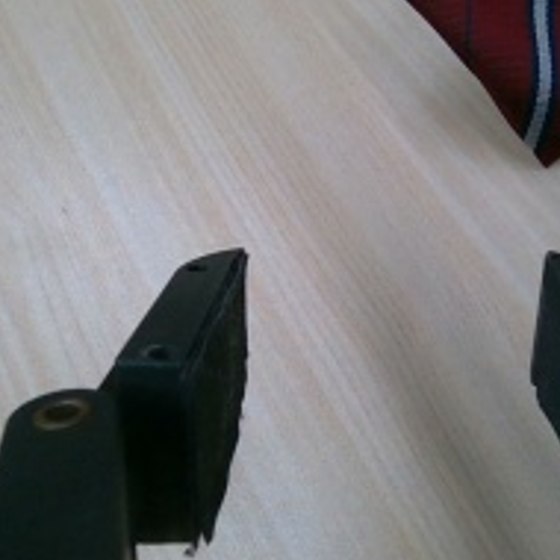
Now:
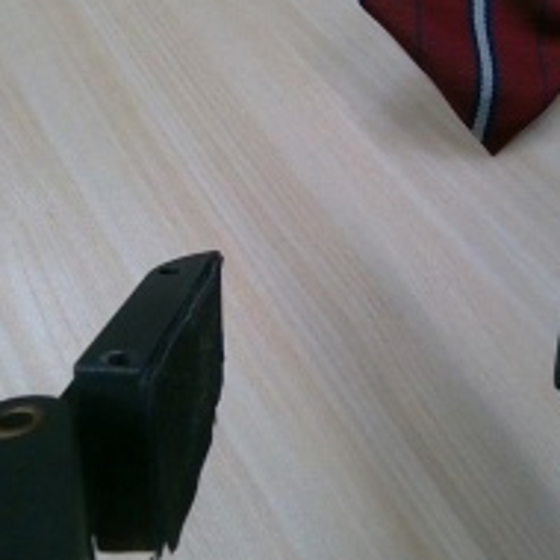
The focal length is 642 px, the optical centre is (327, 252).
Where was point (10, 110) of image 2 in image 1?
[25, 93]
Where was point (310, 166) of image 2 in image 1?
[341, 169]
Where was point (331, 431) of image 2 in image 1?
[349, 465]
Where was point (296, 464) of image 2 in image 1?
[310, 497]
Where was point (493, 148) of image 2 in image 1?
[547, 159]
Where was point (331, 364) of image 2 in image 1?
[353, 392]
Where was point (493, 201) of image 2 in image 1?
[543, 220]
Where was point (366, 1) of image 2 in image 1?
out of view
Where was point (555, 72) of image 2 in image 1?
out of view
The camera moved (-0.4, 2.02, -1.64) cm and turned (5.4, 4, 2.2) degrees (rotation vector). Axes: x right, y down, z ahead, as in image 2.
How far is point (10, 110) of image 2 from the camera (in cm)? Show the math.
In image 1: (25, 93)
Lens distortion: small
With the camera's turn undone = (25, 93) rotated by (-5.4, -4, -2.2) degrees = (-30, 164)
Parallax in y = 164 - 110 = 54 px
Pixels from centre = 164 - 252 = -88 px
Depth = (focal length * move down - pixels from centre * move ahead) / parallax = (642 * 2.02 - (-88) * (-1.64)) / 54 = (1296.84 - 144.32) / 54 = 1152.52 / 54 = 21.3 cm
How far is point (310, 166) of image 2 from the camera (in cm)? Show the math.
In image 1: (341, 169)
Lens distortion: small
With the camera's turn undone = (341, 169) rotated by (-5.4, -4, -2.2) degrees = (294, 230)
Parallax in y = 230 - 166 = 64 px
Pixels from centre = 230 - 252 = -22 px
Depth = (focal length * move down - pixels from centre * move ahead) / parallax = (642 * 2.02 - (-22) * (-1.64)) / 64 = (1296.84 - 36.08) / 64 = 1260.76 / 64 = 19.7 cm
